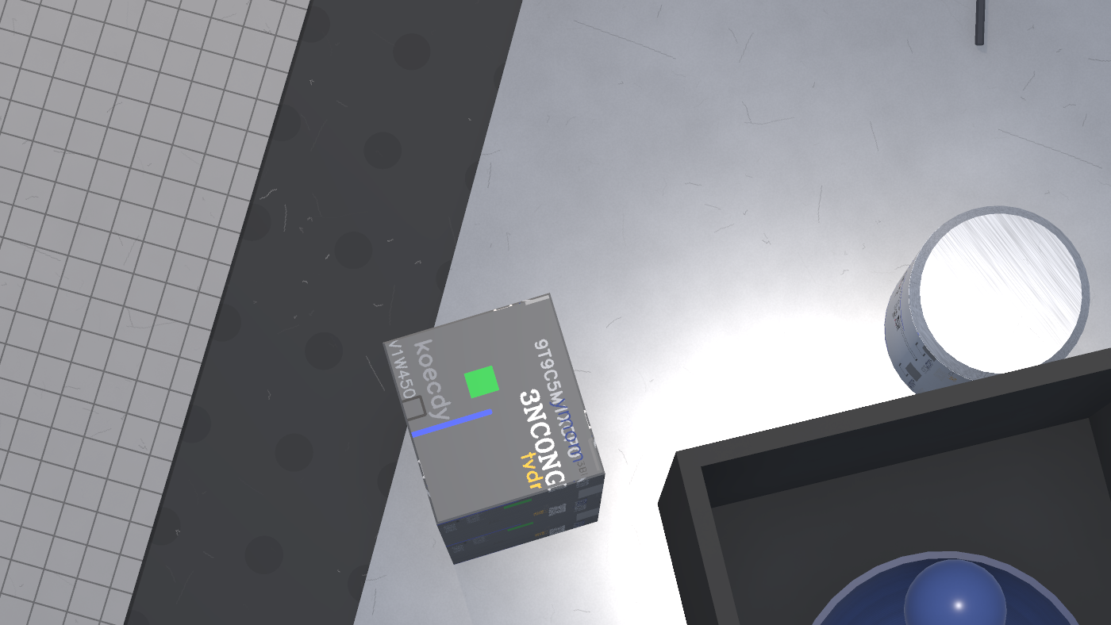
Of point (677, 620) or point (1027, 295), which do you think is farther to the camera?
point (677, 620)

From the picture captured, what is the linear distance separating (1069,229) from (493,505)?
35.9 centimetres

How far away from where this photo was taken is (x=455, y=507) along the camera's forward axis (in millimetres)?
1221

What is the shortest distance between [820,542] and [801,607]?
0.098ft

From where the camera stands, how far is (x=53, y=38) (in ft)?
7.237

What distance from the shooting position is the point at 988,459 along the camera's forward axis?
1.437m

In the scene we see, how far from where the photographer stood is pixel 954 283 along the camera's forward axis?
134.0cm

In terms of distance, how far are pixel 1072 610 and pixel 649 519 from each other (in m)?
0.188

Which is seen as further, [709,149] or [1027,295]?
[709,149]

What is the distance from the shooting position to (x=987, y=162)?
145.9cm

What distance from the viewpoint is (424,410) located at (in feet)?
4.024

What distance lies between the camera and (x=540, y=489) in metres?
1.222

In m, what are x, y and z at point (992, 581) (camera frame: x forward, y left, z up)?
(1.375, -0.183, -0.113)

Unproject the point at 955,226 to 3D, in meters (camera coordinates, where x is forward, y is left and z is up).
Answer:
(1.344, -0.164, 0.035)

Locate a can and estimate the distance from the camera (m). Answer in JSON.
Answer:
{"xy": [986, 300], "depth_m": 1.339}

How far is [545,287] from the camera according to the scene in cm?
145.1

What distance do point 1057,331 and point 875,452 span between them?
8.9 centimetres
